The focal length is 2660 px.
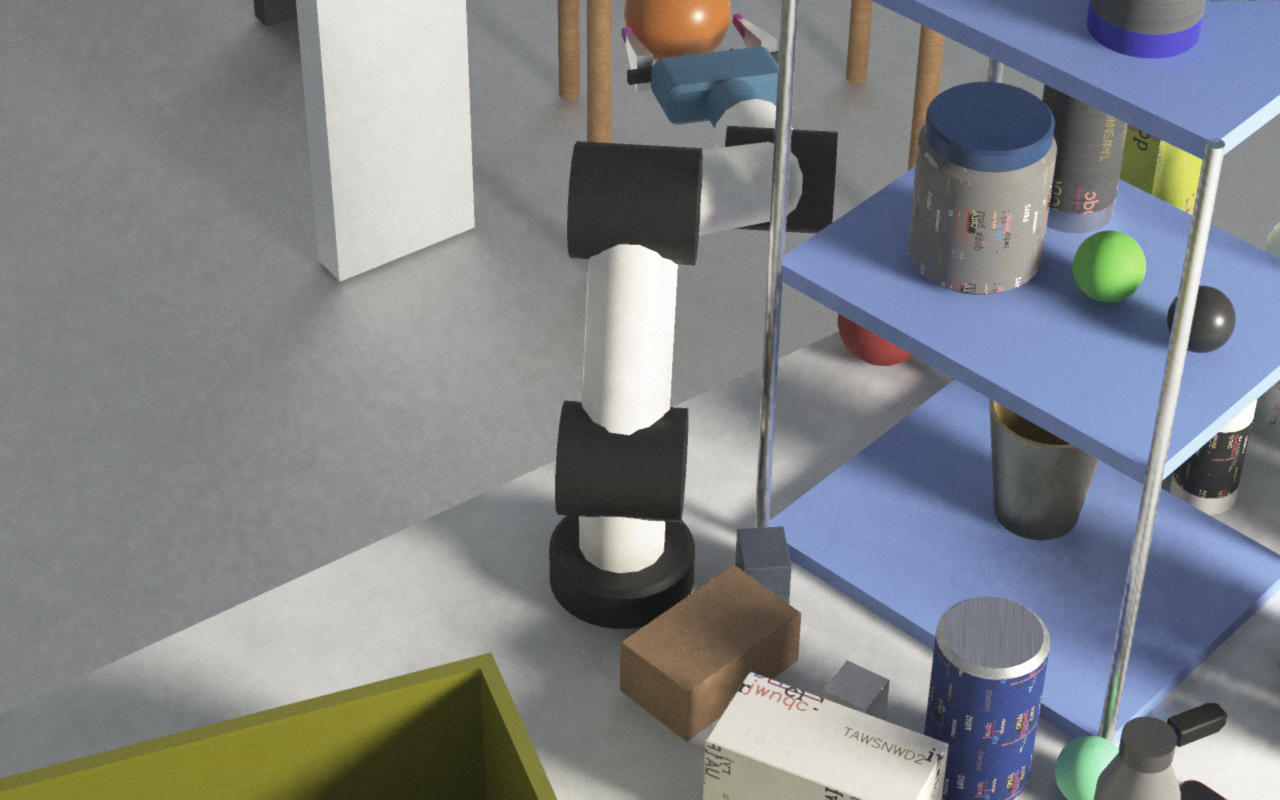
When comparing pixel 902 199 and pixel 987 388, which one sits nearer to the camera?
pixel 987 388

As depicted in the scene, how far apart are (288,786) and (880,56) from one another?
2.19 meters

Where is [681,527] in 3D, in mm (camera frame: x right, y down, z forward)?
(27, 83, 1730)

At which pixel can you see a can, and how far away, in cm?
(987, 696), 152.8 cm

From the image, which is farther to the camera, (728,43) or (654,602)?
(728,43)

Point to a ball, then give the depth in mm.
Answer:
(1109,266), 1561 mm

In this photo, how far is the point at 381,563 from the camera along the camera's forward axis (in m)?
1.75

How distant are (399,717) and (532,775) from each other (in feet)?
0.34

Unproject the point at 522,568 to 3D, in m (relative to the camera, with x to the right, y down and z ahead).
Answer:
(-0.077, 0.111, 1.750)

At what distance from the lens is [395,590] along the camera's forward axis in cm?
173.4

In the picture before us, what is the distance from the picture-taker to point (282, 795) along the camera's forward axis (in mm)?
1526

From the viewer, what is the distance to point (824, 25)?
3.60 metres

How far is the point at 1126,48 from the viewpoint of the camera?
1387mm

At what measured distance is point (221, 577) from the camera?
2.79 metres

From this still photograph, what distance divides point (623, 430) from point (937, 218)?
23.7 cm

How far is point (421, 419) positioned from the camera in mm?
2980

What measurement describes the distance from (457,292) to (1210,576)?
5.107 feet

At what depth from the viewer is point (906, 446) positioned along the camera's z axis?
1.83 m

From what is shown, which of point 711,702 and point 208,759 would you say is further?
point 711,702
